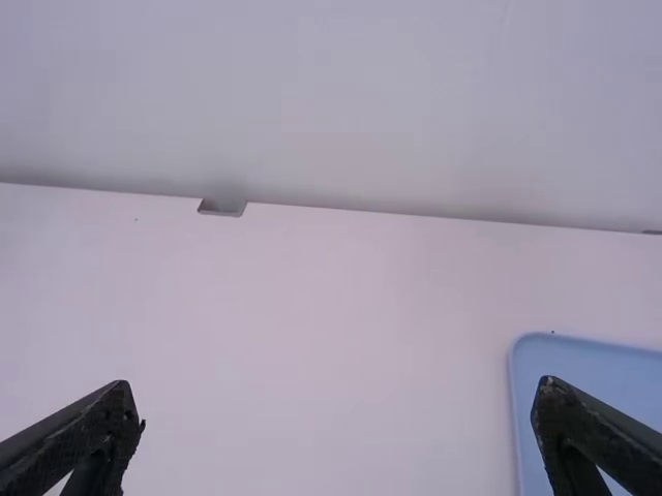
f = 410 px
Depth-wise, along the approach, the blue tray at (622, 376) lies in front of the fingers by 224 mm.
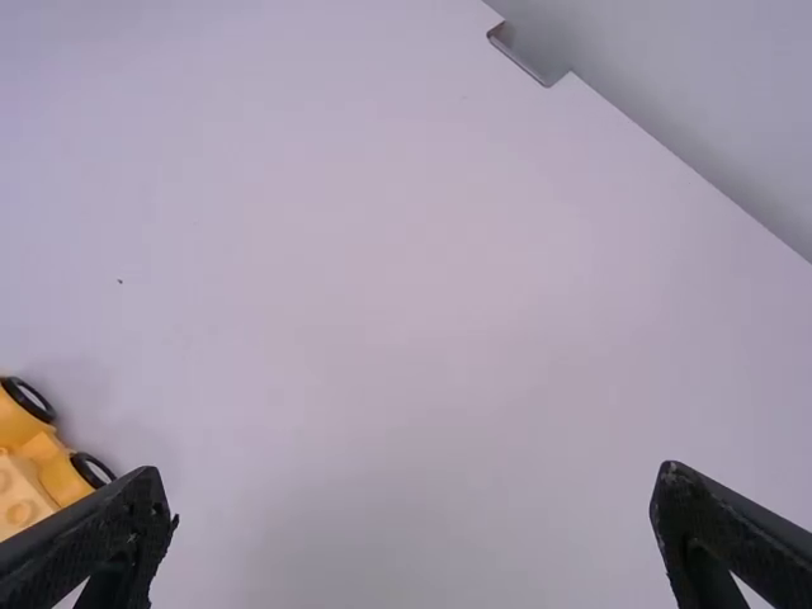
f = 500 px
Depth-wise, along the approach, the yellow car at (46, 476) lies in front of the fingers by 81 mm.
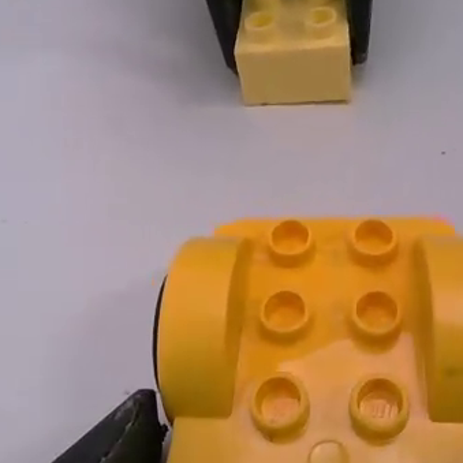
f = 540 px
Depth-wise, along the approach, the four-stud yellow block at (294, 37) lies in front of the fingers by 88 mm.
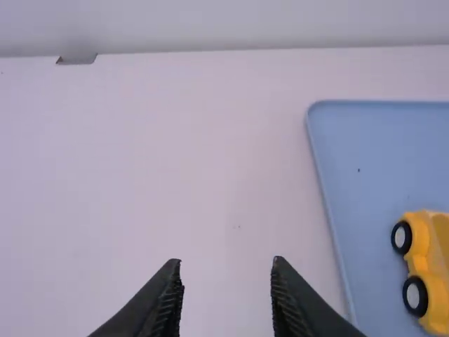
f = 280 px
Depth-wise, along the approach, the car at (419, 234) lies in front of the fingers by 111 mm.
